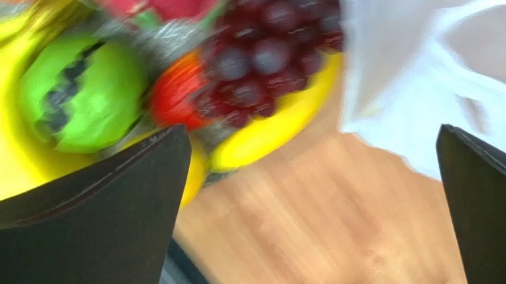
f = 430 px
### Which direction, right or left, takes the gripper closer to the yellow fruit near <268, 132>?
left

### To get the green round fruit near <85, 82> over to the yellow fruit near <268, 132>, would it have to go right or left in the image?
right

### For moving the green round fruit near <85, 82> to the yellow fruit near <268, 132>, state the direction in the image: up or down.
down

